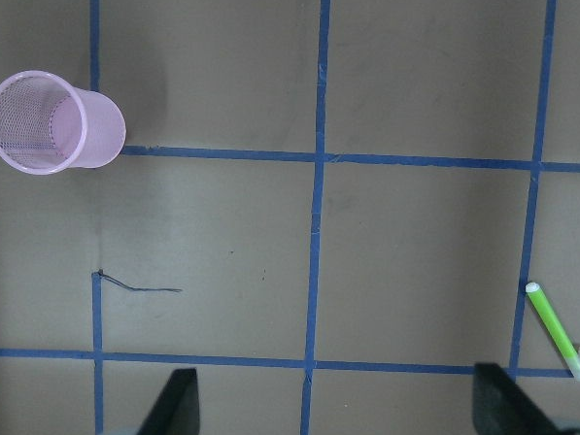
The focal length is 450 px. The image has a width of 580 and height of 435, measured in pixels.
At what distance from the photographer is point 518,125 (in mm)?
486

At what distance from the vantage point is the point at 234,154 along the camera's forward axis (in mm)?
498

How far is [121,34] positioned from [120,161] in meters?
0.135

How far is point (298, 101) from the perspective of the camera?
1.600ft

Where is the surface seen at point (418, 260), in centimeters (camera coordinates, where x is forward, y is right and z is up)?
(50.9, 14.5, -4.9)

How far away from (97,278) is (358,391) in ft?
1.081

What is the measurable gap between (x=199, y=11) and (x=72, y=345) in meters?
0.404

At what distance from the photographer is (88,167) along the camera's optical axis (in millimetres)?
473

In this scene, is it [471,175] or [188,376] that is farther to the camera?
[471,175]

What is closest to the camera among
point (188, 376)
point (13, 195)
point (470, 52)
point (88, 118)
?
point (188, 376)

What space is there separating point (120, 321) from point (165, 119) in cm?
23.7

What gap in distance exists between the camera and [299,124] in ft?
1.612

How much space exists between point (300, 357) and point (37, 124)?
380 millimetres

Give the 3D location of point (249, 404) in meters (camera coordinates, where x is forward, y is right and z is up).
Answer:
(0.539, -0.048, -0.222)

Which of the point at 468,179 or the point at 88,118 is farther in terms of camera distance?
the point at 468,179

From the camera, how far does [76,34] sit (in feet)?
1.587

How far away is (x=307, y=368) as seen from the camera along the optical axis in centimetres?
53.1

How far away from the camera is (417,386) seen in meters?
0.531

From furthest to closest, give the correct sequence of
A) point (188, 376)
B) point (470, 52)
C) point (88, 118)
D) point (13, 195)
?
1. point (13, 195)
2. point (470, 52)
3. point (88, 118)
4. point (188, 376)

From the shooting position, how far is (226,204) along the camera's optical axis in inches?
19.90

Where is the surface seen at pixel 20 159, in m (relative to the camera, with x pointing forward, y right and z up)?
(0.416, -0.246, 0.053)

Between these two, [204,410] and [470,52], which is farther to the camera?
[204,410]

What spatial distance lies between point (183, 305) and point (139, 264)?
6.8 cm
